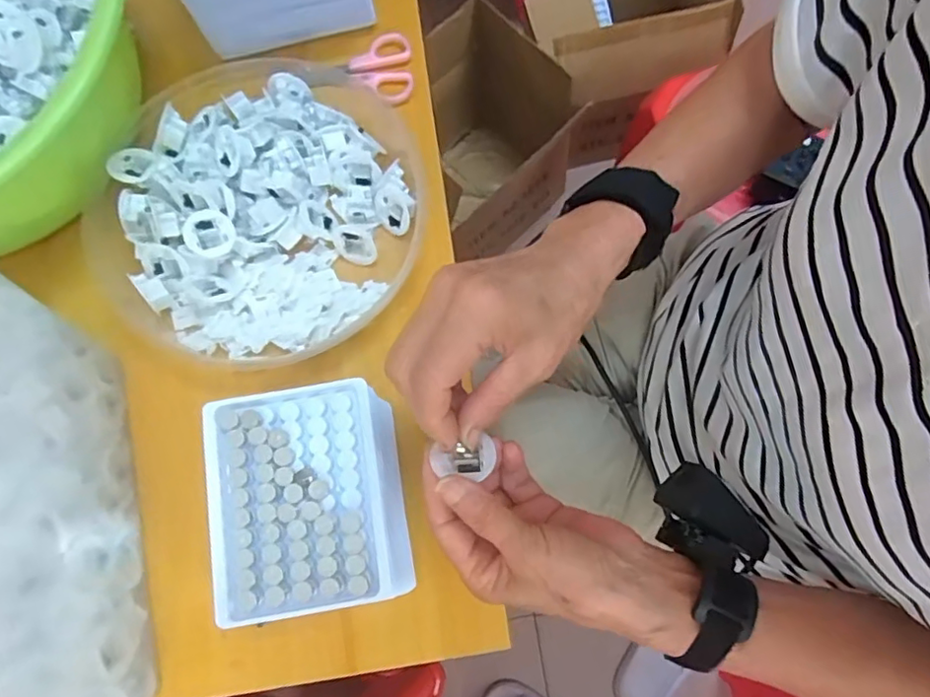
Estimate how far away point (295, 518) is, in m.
0.324
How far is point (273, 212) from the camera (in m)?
0.393
